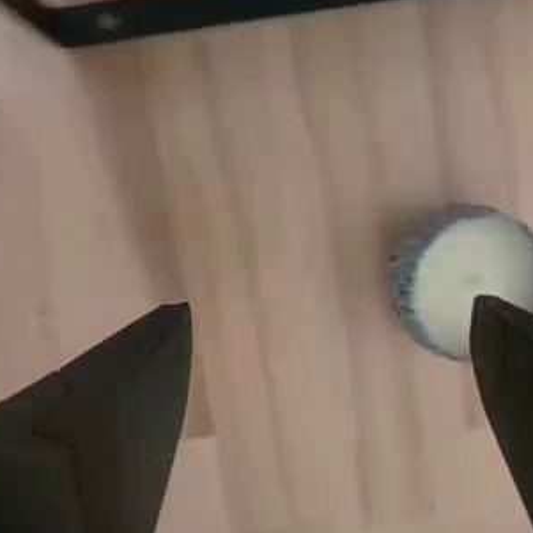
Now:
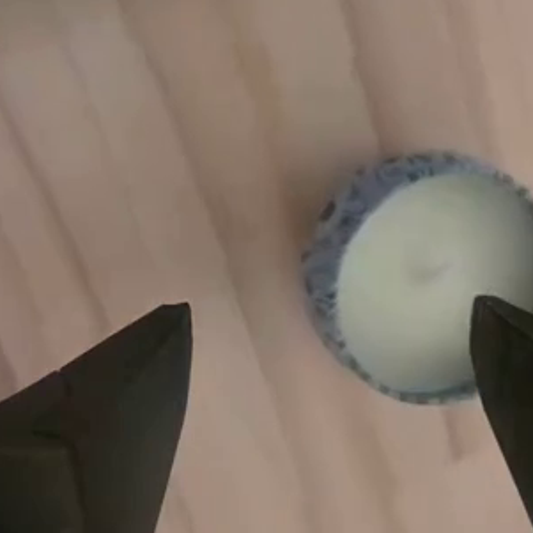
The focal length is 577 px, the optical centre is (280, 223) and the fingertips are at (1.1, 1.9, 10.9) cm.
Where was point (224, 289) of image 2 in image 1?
[335, 289]
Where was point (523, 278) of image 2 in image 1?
[528, 293]
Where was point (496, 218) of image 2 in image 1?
[515, 251]
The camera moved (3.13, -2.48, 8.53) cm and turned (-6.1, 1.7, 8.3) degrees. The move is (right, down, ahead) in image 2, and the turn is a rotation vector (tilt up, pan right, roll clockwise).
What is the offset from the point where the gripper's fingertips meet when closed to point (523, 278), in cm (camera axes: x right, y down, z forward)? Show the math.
Match in image 1: (528, 293)
Lens distortion: small
With the camera's turn undone = (528, 293) rotated by (6.1, -1.7, -8.3) degrees = (510, 196)
Parallax in y = 196 - 278 = -82 px
Pixels from centre = 196 - 223 = -27 px
Depth = (focal length × move down - pixels from centre × move ahead) / parallax = (577 × (-2.48) - (-27) × 8.53) / (-82) = (-1430.96 - (-230.31)) / (-82) = -1200.65 / (-82) = 14.6 cm
Right of the camera = (x - centre x) × depth / focal length = (523 - 280) × 14.6 / 577 = 6.1 cm
Down from the camera = (y - centre y) × depth / focal length = (278 - 223) × 14.6 / 577 = 1.4 cm
From the fingertips = (right, down, depth) - fingertips = (6.1, 1.4, 14.6) - (1.1, 1.9, 10.9) = (5.0, -0.5, 3.7) cm
Is that point where the fingertips would close? no
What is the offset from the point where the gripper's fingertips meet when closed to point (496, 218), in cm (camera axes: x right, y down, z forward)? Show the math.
Match in image 1: (515, 251)
Lens distortion: small
With the camera's turn undone = (515, 251) rotated by (6.1, -1.7, -8.3) degrees = (493, 157)
Parallax in y = 157 - 218 = -61 px
Pixels from centre = 157 - 223 = -66 px
Depth = (focal length × move down - pixels from centre × move ahead) / parallax = (577 × (-2.48) - (-66) × 8.53) / (-61) = (-1430.96 - (-562.98)) / (-61) = -867.98 / (-61) = 14.2 cm
Right of the camera = (x - centre x) × depth / focal length = (496 - 280) × 14.2 / 577 = 5.3 cm
Down from the camera = (y - centre y) × depth / focal length = (218 - 223) × 14.2 / 577 = -0.1 cm
From the fingertips = (right, down, depth) - fingertips = (5.3, -0.1, 14.2) - (1.1, 1.9, 10.9) = (4.2, -2.0, 3.3) cm
Is that point where the fingertips would close? no
